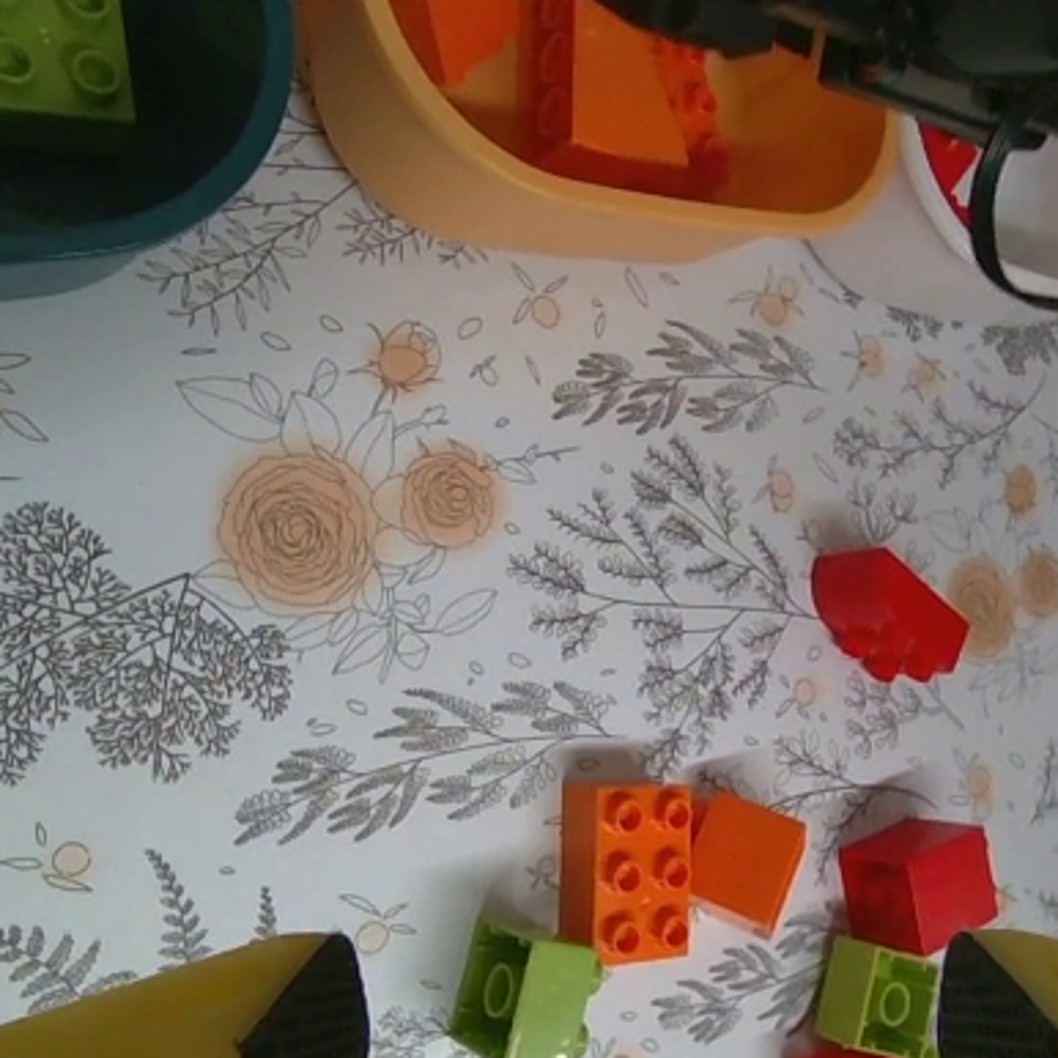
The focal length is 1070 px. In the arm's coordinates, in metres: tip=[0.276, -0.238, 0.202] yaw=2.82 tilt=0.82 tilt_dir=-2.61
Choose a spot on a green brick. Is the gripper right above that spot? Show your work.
Green brick: pixel (524, 996)
Where the gripper would land: (182, 833)
Offset right in the picture ≈ 0.073 m
Offset up in the picture ≈ -0.040 m
Picture right, in the arm's axes = (cos(yaw), sin(yaw)) = (cos(2.82), sin(2.82)) = (-0.949, 0.316)
Picture up, in the arm's axes = (-sin(yaw), cos(yaw)) = (-0.316, -0.949)
Move = offset right * picture right + offset up * picture up = 0.073 * (-0.949, 0.316) + (-0.040) * (-0.316, -0.949) = (-0.057, 0.061) m
Goal = tip + move = (0.276, -0.238) + (-0.057, 0.061) = (0.219, -0.177) m
Length of the move = sqrt((-0.057)^2 + 0.061^2) = 0.083 m
Lined up (within 0.02 m)? 0.083 >= 0.02, so no
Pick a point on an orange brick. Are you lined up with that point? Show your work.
Orange brick: pixel (629, 870)
Where the gripper would land: (182, 833)
Offset right in the picture ≈ 0.110 m
Offset up in the picture ≈ -0.014 m
Picture right, in the arm's axes = (cos(yaw), sin(yaw)) = (cos(2.82), sin(2.82)) = (-0.949, 0.316)
Picture up, in the arm's axes = (-sin(yaw), cos(yaw)) = (-0.316, -0.949)
Move = offset right * picture right + offset up * picture up = 0.110 * (-0.949, 0.316) + (-0.014) * (-0.316, -0.949) = (-0.100, 0.048) m
Goal = tip + move = (0.276, -0.238) + (-0.100, 0.048) = (0.176, -0.190) m
Length of the move = sqrt((-0.100)^2 + 0.048^2) = 0.111 m
Lined up (within 0.02 m)? 0.111 >= 0.02, so no
